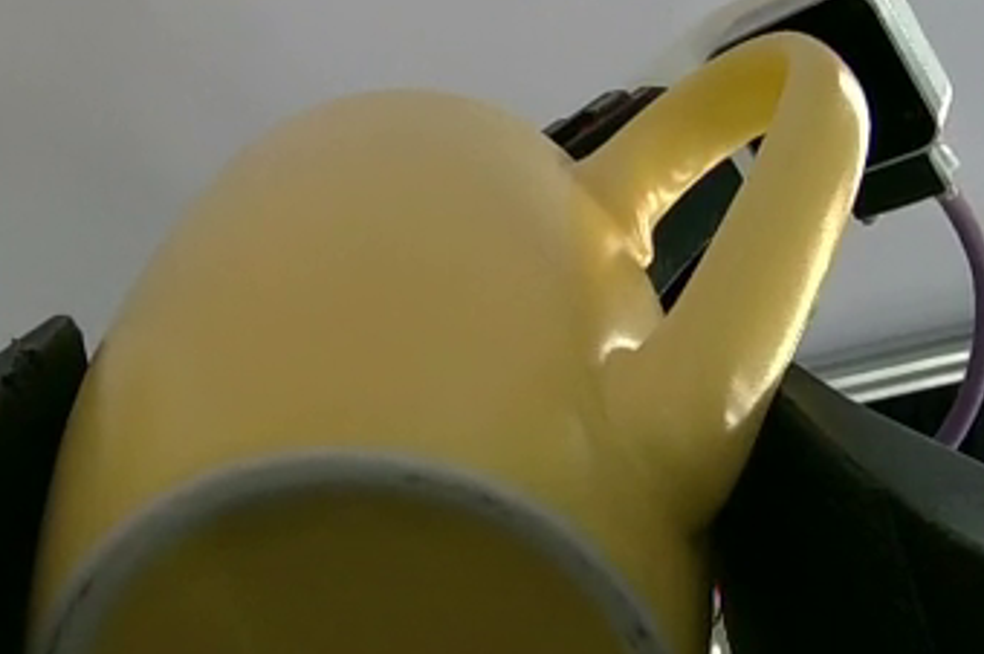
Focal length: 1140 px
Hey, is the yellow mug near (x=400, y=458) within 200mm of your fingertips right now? yes
